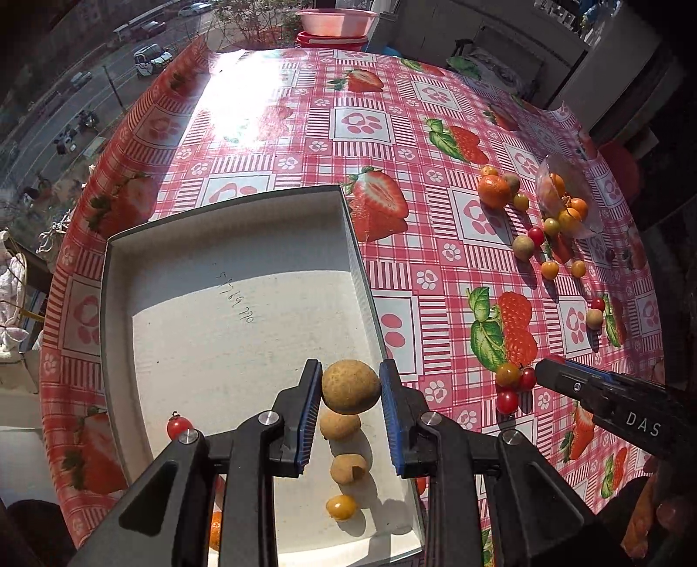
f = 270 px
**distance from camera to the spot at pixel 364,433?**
18.0 cm

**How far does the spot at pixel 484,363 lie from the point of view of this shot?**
21.0 cm

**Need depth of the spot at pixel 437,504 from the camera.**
4.7 cm

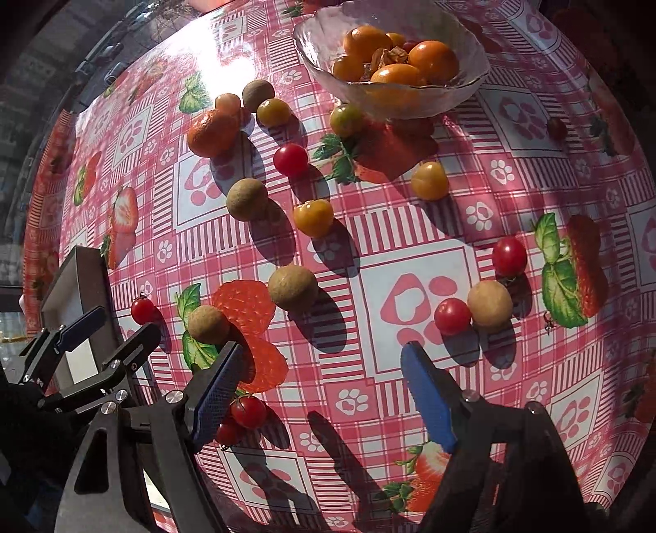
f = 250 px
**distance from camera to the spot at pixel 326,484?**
13.9 cm

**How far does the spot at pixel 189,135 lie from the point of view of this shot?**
14.0 cm

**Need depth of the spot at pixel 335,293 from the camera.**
14.4 cm

